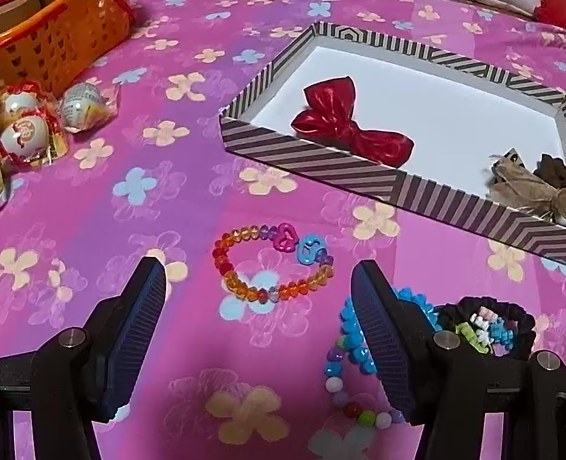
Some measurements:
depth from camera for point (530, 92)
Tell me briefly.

34.4 centimetres from the camera.

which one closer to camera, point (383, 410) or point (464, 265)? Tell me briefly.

It looks like point (383, 410) is nearer.

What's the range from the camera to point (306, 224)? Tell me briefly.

Close to 26.7 centimetres.

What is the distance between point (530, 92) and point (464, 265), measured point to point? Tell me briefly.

Close to 26.2 centimetres.

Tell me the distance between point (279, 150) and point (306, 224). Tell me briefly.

6.2 centimetres

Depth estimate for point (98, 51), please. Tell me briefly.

Around 43.4 centimetres.

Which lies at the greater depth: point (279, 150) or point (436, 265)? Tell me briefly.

Point (279, 150), I'd say.

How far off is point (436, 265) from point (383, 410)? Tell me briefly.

Looks like 10.7 centimetres.

